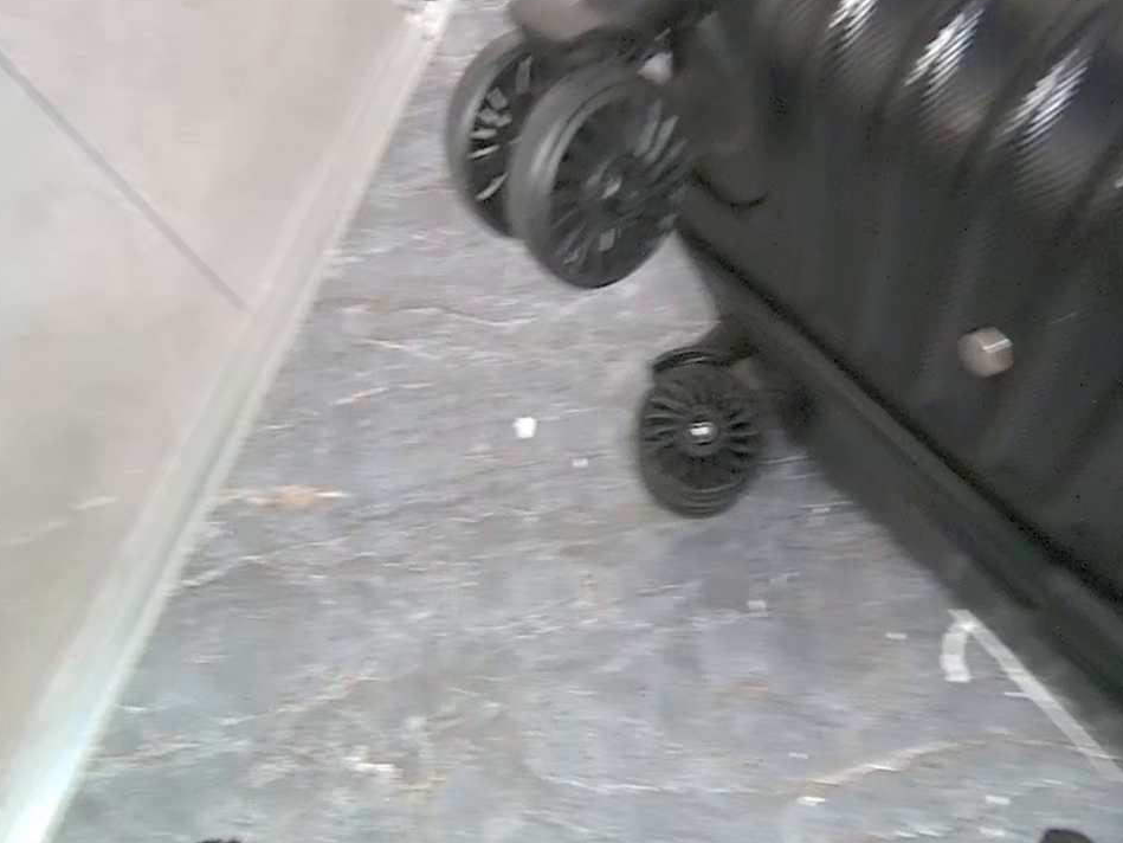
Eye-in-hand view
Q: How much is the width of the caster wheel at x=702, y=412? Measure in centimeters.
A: 4.8 centimeters
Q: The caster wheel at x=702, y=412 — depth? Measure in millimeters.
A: 307 millimeters
